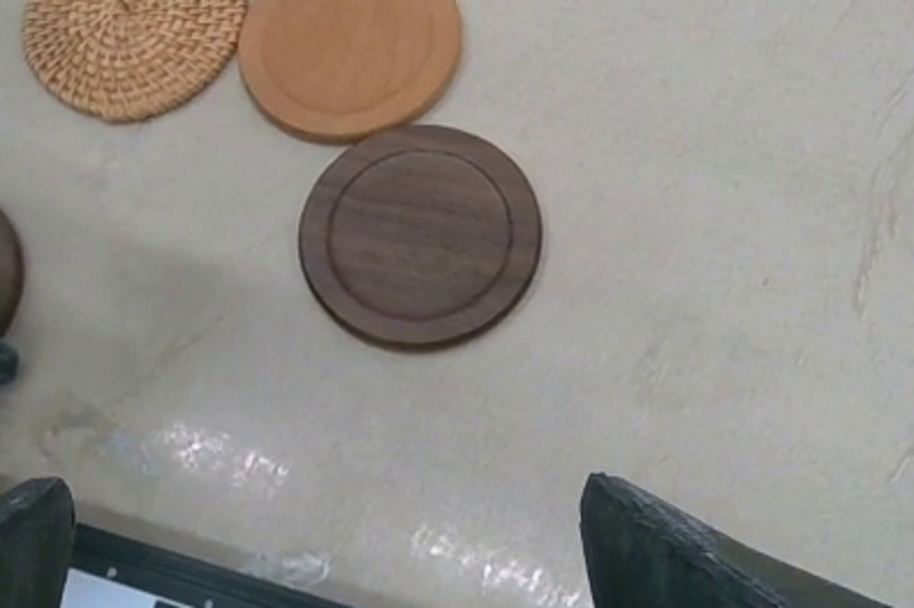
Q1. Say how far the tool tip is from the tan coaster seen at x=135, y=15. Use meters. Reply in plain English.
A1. Something like 0.306 m.

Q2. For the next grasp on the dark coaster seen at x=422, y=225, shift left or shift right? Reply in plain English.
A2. Right, I think.

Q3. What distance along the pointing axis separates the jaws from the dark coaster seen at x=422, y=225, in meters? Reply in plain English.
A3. Around 0.183 m forward.

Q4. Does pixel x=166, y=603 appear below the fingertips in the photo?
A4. Yes.

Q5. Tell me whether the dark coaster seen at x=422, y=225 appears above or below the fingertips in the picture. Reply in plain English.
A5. In the picture, the dark coaster seen at x=422, y=225 is above the fingertips.

